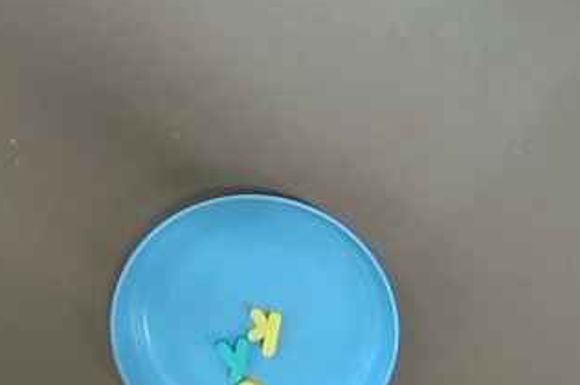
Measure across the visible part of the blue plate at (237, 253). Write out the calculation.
True size ≈ 19.5 cm
Opposite edges: (111, 328), (397, 328)
Size in the image = 397 - 111 = 286 px
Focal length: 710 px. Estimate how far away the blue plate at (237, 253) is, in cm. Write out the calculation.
Depth = focal length · true size / size in the image = 710 · 19.5 / 286 = 48.4 cm
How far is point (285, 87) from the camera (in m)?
0.478
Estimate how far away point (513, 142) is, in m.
0.473
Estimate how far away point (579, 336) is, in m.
0.495
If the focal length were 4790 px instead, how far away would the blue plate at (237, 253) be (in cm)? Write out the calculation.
Depth = focal length · true size / size in the image = 4790 · 19.5 / 286 = 326.6 cm
